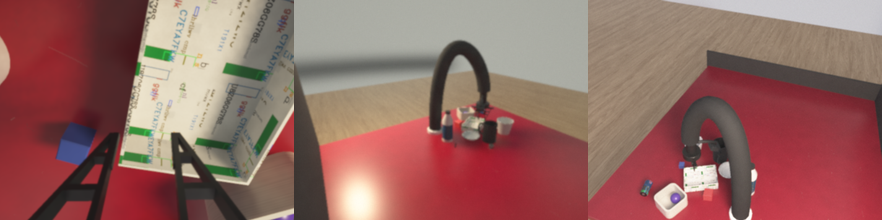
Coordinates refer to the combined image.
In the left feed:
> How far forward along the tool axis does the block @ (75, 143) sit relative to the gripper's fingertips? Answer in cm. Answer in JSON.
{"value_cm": 2.5}
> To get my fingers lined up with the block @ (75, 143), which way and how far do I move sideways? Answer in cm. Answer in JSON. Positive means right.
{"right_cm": -5.6}
